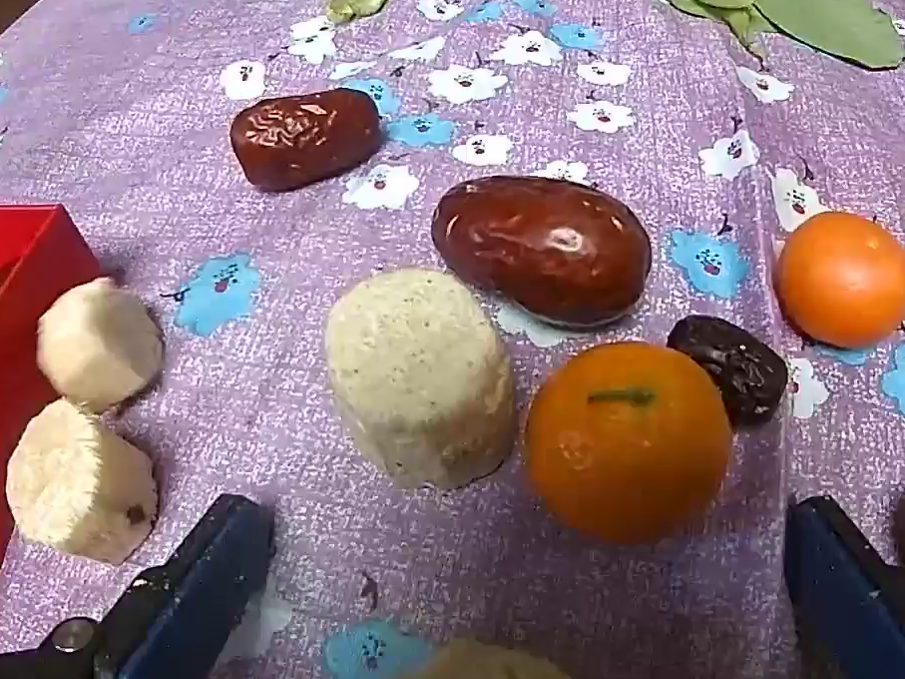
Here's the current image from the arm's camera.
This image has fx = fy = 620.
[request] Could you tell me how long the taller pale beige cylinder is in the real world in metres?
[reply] 0.042
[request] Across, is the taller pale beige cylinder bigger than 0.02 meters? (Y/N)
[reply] Y
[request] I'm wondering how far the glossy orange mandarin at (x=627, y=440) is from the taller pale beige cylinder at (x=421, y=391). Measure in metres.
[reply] 0.033
